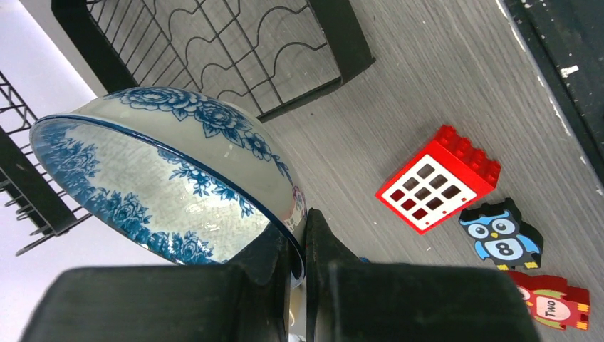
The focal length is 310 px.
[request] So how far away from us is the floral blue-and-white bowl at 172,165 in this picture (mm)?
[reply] Measured from the camera, the floral blue-and-white bowl at 172,165 is 173 millimetres away.
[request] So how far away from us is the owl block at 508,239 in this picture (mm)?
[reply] Measured from the camera, the owl block at 508,239 is 280 millimetres away.
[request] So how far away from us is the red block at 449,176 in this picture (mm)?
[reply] Measured from the camera, the red block at 449,176 is 264 millimetres away.
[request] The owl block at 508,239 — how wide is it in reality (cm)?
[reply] To grasp the owl block at 508,239, the gripper must open about 5.3 centimetres.
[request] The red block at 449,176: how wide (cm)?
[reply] The width across the red block at 449,176 works out to 6.3 centimetres.
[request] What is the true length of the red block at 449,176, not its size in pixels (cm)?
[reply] The longest measurement of the red block at 449,176 is around 9.8 centimetres.
